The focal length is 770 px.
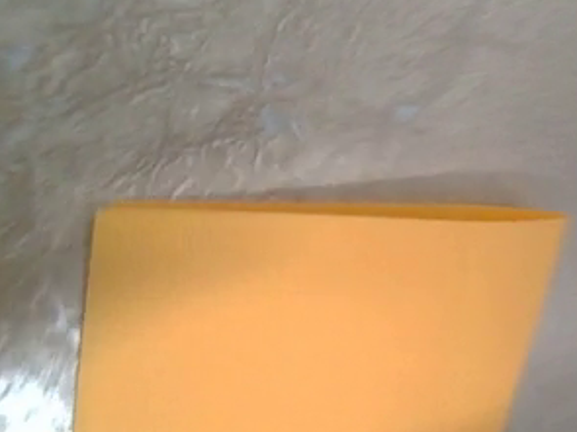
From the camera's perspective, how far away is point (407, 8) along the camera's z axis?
124 millimetres

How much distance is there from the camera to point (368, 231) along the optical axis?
13.1 centimetres

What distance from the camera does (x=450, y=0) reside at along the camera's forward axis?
0.13 m

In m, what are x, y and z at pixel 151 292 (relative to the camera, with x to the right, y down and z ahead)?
(-0.019, 0.011, 0.113)

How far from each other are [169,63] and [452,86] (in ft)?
0.18

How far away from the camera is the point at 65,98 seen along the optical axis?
100 mm

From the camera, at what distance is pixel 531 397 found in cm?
18.3

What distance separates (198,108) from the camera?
110mm

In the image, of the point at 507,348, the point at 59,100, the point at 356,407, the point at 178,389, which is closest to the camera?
the point at 59,100

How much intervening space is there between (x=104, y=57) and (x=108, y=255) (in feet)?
0.09

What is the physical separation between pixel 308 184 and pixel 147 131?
0.03 meters

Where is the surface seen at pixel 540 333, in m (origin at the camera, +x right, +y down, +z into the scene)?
(0.061, 0.028, 0.176)

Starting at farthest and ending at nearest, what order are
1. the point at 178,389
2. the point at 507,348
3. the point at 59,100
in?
1. the point at 507,348
2. the point at 178,389
3. the point at 59,100

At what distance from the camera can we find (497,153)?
0.15m

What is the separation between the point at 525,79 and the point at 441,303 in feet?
0.15

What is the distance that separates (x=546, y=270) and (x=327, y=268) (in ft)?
0.21

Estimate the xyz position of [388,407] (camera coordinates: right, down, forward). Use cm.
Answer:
(2.0, 3.8, 14.8)

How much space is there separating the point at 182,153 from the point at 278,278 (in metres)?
0.03

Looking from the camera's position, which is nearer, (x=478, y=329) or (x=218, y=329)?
(x=218, y=329)

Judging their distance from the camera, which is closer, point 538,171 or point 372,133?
point 372,133

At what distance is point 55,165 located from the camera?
0.10m

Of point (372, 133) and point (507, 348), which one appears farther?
point (507, 348)

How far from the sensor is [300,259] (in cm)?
12.5
